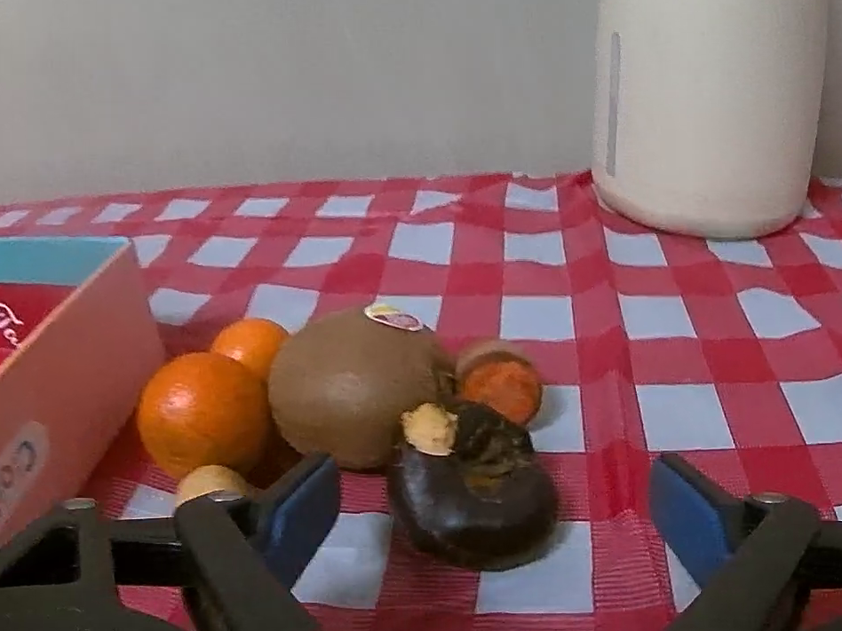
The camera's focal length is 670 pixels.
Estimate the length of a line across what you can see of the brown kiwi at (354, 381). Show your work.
True size ≈ 5.4 cm
Opposite edges: (296, 450), (410, 316)
Size in the image = √((410 − 296)² + (450 − 316)²) = 176 px
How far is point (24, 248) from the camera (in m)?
0.23
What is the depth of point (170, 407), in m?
0.17
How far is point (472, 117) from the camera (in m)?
0.45
